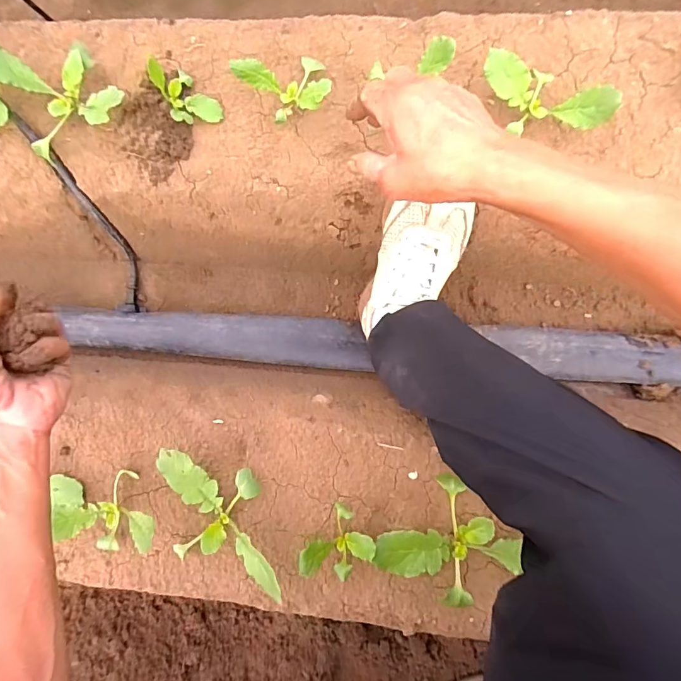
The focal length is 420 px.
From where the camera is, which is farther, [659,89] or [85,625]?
[85,625]

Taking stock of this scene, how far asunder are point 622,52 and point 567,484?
19.97 inches

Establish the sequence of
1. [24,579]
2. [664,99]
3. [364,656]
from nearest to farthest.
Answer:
[24,579] → [664,99] → [364,656]

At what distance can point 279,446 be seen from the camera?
492mm

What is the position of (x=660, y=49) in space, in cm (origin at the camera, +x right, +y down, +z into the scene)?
(34.6, -31.5, 49.3)

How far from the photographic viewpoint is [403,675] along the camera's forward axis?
22.70 inches

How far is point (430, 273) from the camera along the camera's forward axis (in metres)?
0.506

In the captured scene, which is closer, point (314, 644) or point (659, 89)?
point (659, 89)

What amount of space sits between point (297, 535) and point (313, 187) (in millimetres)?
405

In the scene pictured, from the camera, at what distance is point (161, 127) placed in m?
0.519

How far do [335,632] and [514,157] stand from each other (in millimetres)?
619

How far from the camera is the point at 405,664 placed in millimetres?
579

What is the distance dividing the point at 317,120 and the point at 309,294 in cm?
23.4

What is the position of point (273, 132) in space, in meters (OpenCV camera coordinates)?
(-0.082, -0.249, 0.513)

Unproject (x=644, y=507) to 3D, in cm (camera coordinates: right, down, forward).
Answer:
(13.6, 7.6, 19.6)

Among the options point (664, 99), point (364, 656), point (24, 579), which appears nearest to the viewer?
point (24, 579)

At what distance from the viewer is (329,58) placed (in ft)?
1.687

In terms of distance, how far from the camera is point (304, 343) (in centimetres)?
61.8

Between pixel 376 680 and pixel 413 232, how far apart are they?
60.2cm

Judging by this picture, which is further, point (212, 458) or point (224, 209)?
point (224, 209)

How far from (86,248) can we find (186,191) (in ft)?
0.736

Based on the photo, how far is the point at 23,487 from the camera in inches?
10.64

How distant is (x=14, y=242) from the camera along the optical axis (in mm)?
632
